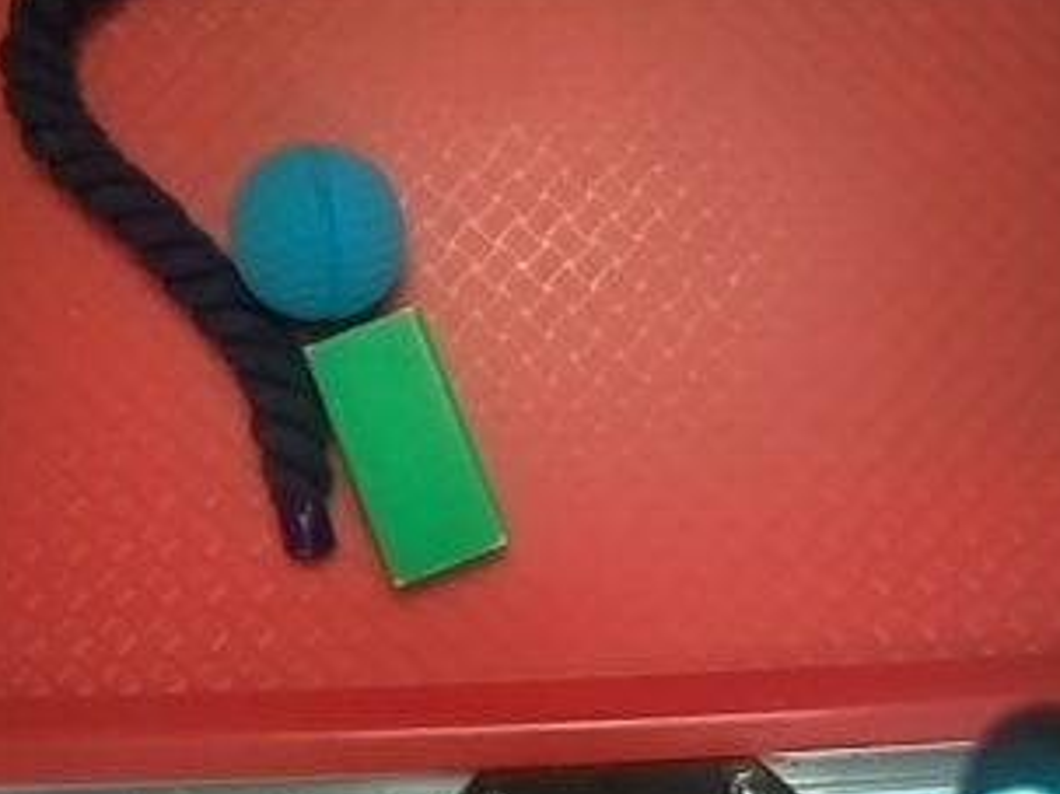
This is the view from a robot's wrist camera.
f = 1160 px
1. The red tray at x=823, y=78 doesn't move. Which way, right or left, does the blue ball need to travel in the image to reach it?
Right.
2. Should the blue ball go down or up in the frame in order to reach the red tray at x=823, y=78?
Up.
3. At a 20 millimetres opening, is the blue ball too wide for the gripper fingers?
Yes.
